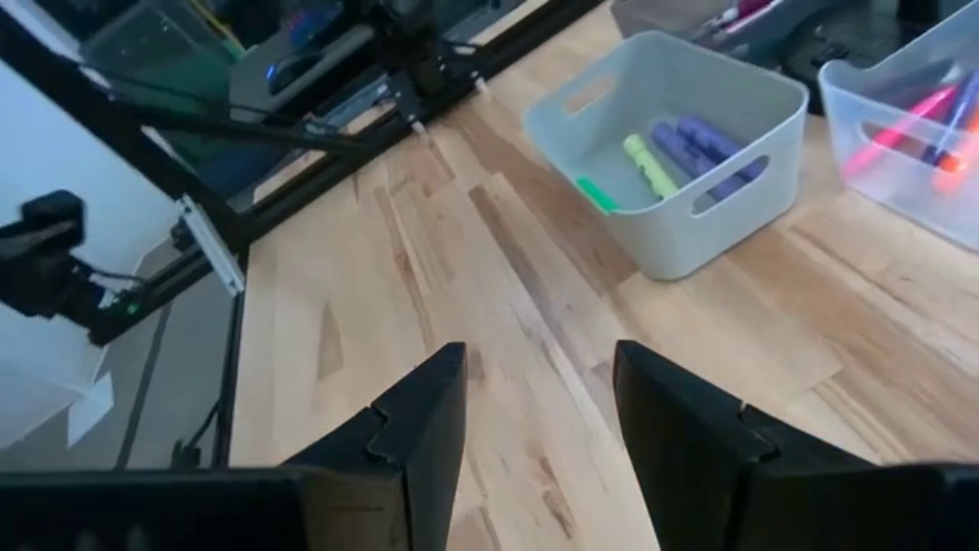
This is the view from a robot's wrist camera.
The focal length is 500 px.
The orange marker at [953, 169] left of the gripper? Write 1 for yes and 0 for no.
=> 0
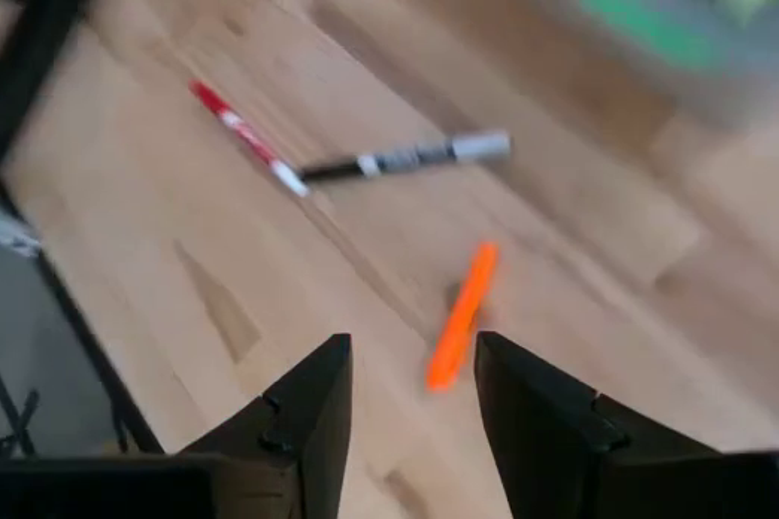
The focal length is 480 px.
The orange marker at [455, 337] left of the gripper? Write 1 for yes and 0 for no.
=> 0
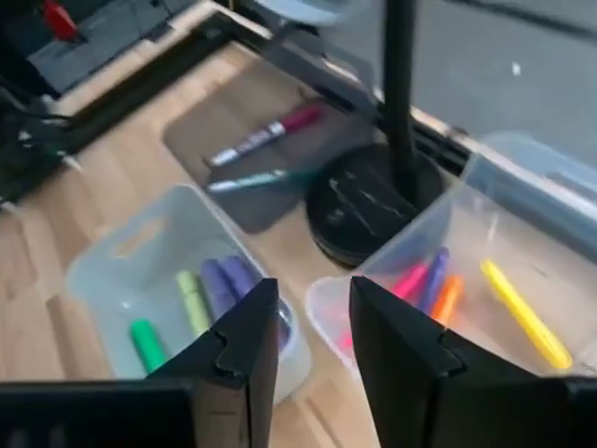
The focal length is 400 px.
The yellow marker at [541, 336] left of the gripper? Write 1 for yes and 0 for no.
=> 0
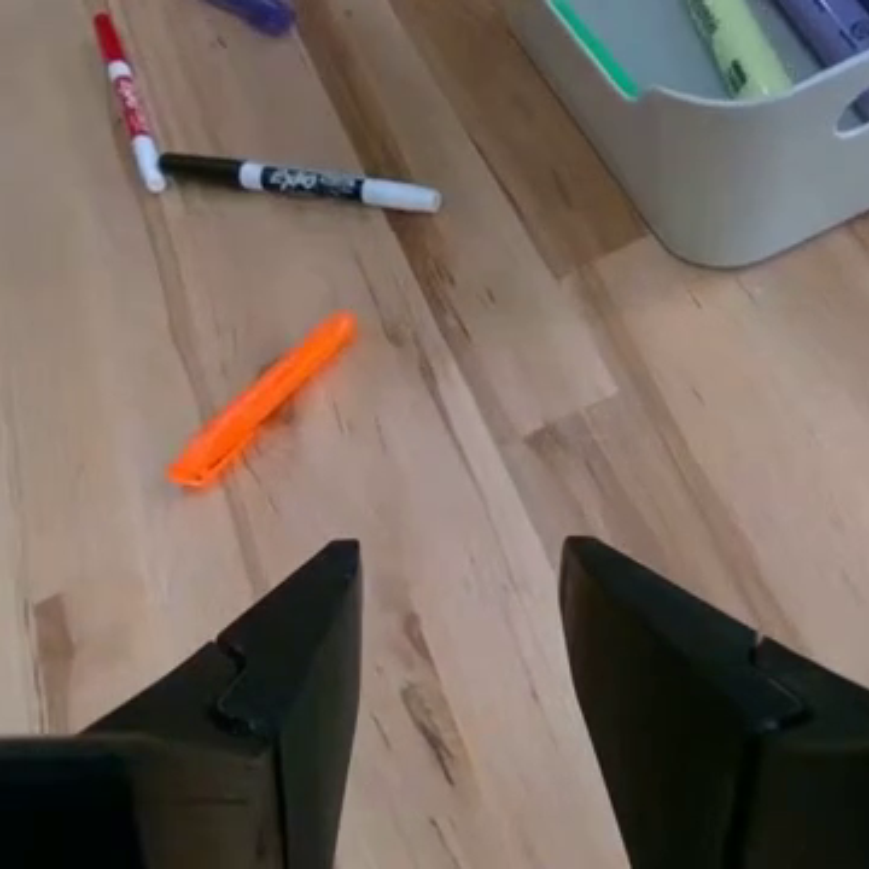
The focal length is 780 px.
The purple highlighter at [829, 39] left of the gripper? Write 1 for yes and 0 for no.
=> 0
